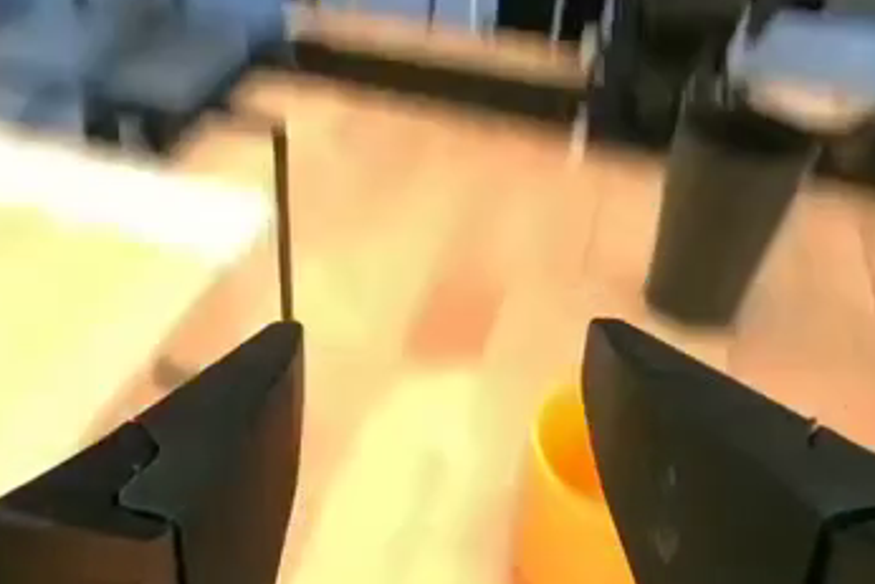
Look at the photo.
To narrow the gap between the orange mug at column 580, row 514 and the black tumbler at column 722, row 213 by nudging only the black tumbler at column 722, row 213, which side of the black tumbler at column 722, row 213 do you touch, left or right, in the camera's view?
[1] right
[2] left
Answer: 1
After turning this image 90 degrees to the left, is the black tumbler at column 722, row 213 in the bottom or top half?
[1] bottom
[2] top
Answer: 2
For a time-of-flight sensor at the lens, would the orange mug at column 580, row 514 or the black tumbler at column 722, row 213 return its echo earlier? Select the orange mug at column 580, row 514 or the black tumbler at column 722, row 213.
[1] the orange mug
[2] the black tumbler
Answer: 1
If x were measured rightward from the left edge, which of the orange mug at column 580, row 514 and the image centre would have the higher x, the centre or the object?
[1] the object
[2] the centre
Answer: 1
